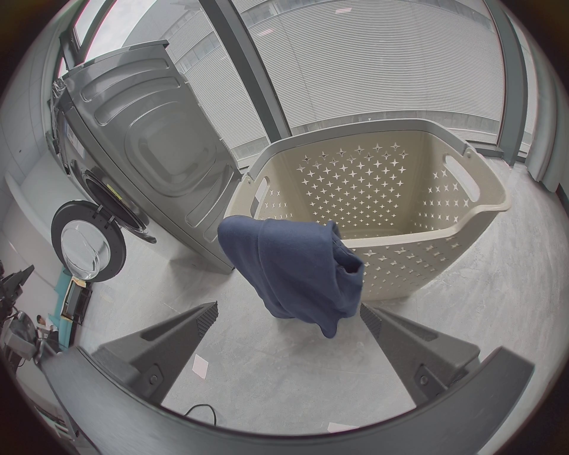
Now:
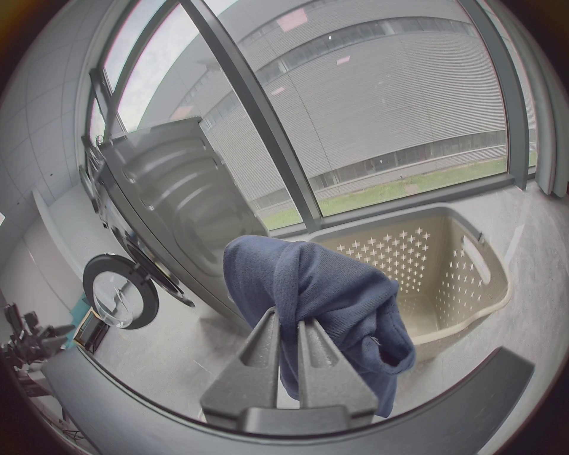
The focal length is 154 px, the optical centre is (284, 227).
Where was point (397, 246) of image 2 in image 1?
[370, 161]
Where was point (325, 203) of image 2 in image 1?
hidden
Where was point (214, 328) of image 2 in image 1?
[183, 267]
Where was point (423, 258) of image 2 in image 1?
[399, 182]
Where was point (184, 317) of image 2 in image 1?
[155, 263]
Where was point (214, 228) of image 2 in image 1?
[170, 146]
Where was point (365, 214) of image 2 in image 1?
hidden
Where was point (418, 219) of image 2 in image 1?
[395, 132]
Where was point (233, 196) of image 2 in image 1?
[195, 116]
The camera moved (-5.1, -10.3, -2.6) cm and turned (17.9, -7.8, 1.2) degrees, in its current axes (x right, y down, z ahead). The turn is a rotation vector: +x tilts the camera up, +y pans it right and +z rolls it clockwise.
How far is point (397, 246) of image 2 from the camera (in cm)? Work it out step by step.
Match in image 1: (370, 161)
Lens distortion: too large to triangulate
Estimated depth ≈ 33.4 cm
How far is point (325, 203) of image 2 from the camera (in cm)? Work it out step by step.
Match in image 1: hidden, so can't triangulate
Estimated depth ≈ 97.4 cm
